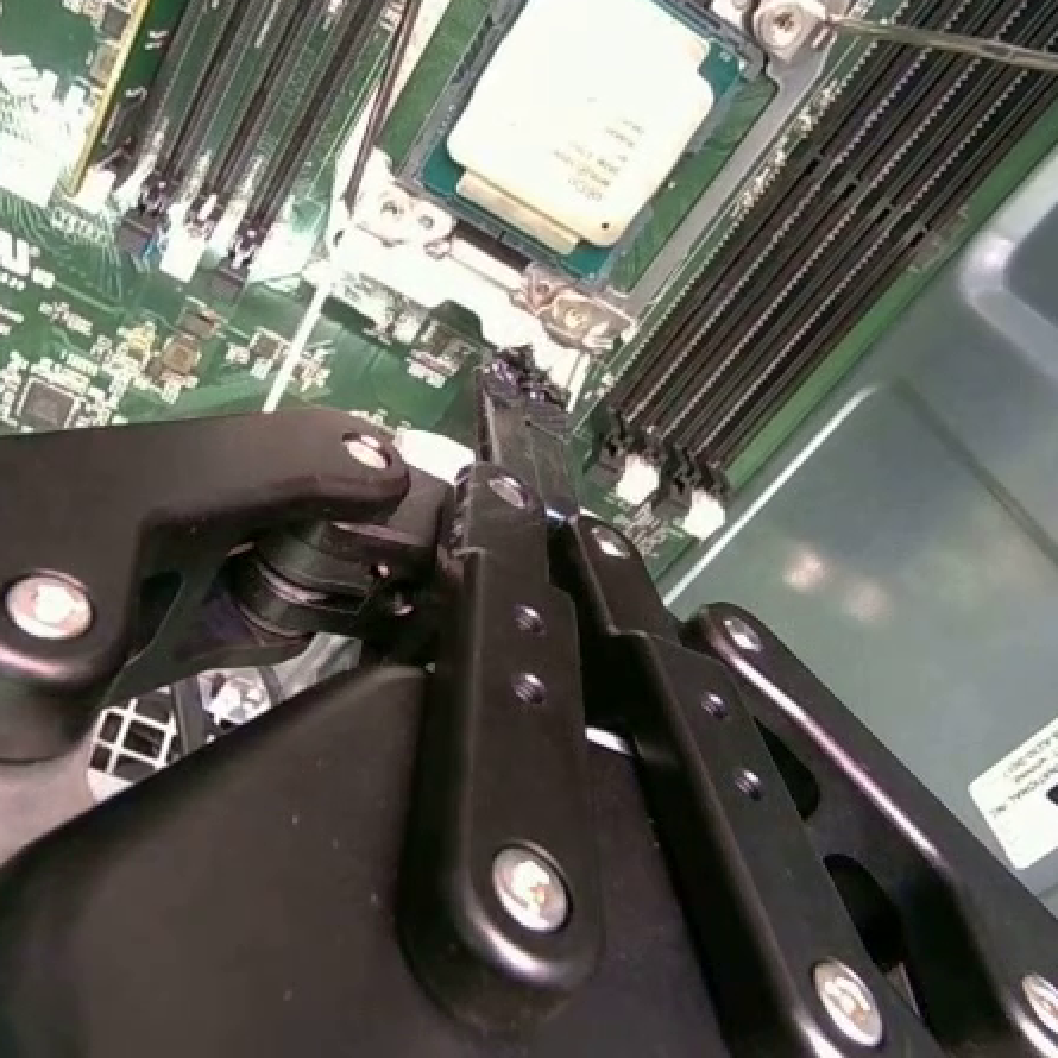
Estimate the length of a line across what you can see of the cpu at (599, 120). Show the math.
Physical size ≈ 4.2 cm
Endpoints: (495, 54), (671, 167)
Size in the image = √((671 − 495)² + (167 − 54)²) = 209 px
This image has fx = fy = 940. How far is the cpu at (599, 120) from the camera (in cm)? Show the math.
Depth = focal length × physical size ÷ size in the image = 940 × 4.2 ÷ 209 = 18.9 cm
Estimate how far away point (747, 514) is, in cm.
24.1
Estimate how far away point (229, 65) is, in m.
0.18
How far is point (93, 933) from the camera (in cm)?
5.4
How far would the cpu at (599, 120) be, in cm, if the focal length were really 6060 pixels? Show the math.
Depth = focal length × physical size ÷ size in the image = 6060 × 4.2 ÷ 209 = 121.8 cm
